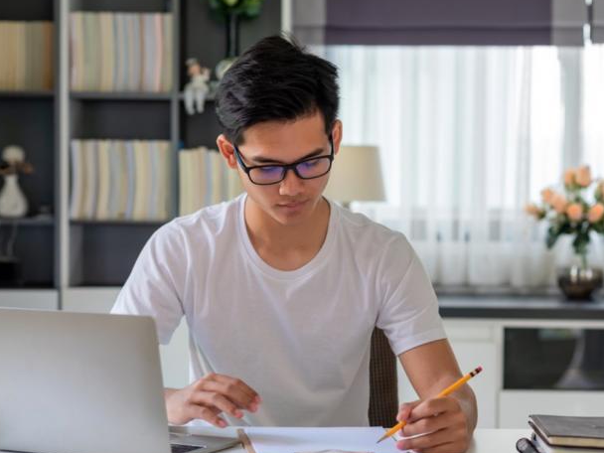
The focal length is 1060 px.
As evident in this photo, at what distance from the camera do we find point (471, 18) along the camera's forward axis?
410cm

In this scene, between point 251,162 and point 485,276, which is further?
point 485,276

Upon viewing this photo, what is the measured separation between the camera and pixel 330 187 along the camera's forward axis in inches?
143

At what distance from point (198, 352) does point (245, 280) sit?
0.18 m

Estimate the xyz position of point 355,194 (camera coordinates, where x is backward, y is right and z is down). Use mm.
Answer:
(-3620, 181, -110)

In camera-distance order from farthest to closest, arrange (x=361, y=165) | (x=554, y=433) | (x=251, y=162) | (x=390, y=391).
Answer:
(x=361, y=165), (x=390, y=391), (x=251, y=162), (x=554, y=433)

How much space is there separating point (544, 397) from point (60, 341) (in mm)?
2457

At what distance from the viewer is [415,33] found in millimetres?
4121

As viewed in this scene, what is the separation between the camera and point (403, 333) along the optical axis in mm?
1990

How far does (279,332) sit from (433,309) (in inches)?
11.8

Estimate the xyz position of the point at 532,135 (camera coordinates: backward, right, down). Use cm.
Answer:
(-415, 90, -36)

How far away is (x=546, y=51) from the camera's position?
4.12 m

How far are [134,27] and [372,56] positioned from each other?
932mm

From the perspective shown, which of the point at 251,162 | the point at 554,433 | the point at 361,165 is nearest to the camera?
the point at 554,433

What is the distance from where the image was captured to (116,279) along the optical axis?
165 inches

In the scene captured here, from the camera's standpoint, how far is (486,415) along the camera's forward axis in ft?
11.8

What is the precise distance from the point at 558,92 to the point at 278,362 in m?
2.46

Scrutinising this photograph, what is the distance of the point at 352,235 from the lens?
6.84ft

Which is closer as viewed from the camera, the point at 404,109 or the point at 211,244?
the point at 211,244

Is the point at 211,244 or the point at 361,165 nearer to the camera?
the point at 211,244

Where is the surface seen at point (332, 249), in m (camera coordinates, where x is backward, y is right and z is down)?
(-2.06, 0.06, 0.05)

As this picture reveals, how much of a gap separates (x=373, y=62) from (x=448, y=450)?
2.77 m

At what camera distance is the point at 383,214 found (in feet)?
13.8
